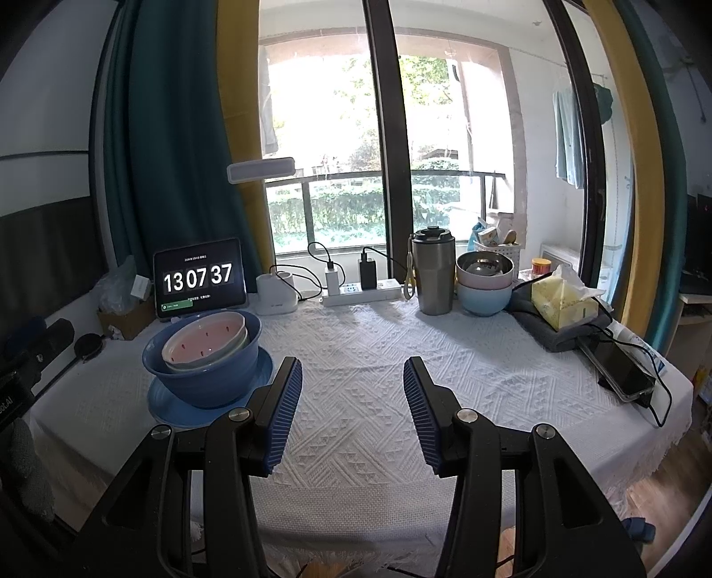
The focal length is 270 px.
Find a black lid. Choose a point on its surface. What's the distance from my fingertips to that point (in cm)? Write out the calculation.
Where the fingertips would meet: at (354, 365), depth ≈ 12.9 cm
Black lid: at (433, 235), depth ≈ 50.7 cm
Ahead = object depth − fingertip depth = 50.7 − 12.9 = 37.8 cm
Right of the fingertips ≈ 15.6 cm
Down from the fingertips ≈ -14.2 cm
Distance = √(ahead² + right² + down²) = √(37.8² + 15.6² + (-14.2)²) = 43.3 cm
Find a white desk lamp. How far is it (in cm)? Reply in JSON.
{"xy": [276, 296], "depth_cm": 62.8}
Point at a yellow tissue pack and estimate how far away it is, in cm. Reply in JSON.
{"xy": [563, 300], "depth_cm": 35.6}
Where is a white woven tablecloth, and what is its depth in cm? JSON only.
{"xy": [356, 356], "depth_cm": 42.9}
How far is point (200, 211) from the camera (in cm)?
61.8
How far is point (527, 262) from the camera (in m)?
2.149
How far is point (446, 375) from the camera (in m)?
0.355
